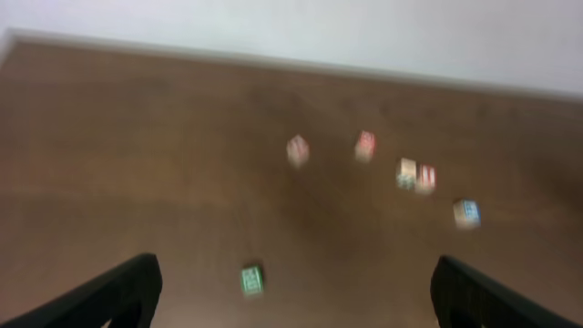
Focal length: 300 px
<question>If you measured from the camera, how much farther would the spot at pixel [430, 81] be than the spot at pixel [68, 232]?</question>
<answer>I'd say 24.9 centimetres.</answer>
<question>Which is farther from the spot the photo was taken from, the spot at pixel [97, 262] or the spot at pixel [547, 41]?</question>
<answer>The spot at pixel [547, 41] sits farther back.</answer>
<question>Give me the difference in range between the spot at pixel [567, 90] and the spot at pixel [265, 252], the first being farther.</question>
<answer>Approximately 27.2 centimetres.</answer>
